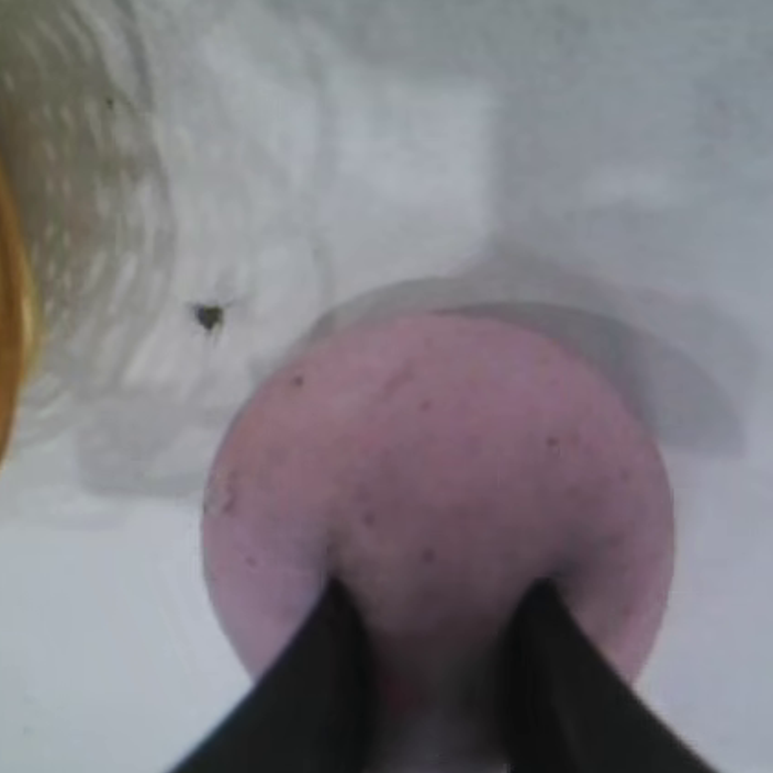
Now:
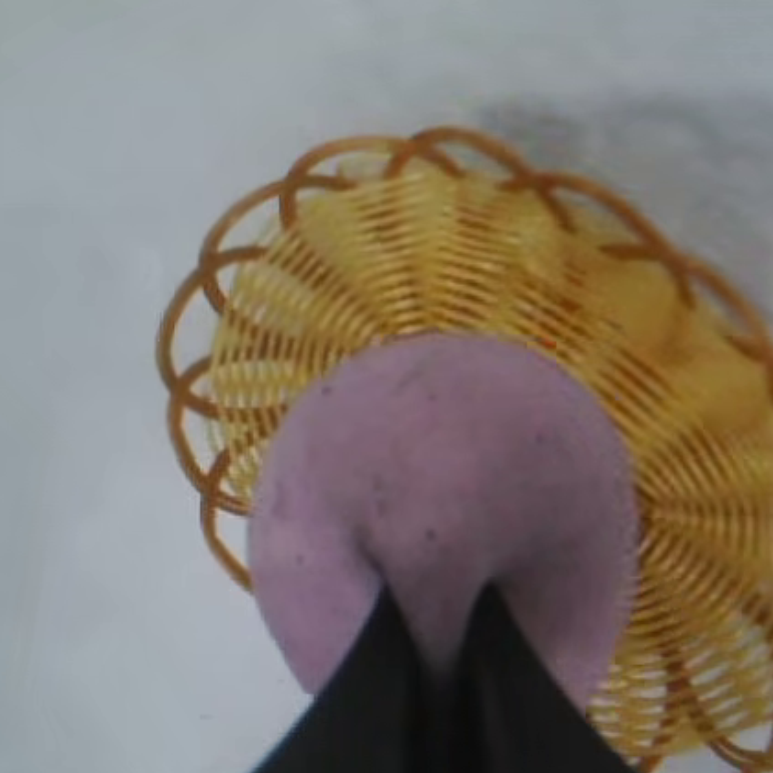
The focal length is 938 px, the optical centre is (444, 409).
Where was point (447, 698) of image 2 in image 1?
on the gripper
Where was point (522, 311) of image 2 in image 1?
out of view
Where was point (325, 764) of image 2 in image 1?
on the gripper
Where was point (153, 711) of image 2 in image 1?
out of view
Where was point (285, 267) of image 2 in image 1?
out of view
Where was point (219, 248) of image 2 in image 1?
out of view
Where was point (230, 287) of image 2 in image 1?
out of view
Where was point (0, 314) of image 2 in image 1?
out of view
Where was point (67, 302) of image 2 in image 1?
out of view
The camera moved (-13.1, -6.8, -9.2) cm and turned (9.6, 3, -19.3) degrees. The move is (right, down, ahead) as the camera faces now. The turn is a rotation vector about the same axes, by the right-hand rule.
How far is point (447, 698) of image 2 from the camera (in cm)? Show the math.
In image 1: it moves with the camera, so can't triangulate
Estimated depth ≈ 10.0 cm
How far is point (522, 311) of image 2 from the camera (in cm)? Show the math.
In image 1: out of view, so can't triangulate
Estimated depth ≈ 22.1 cm
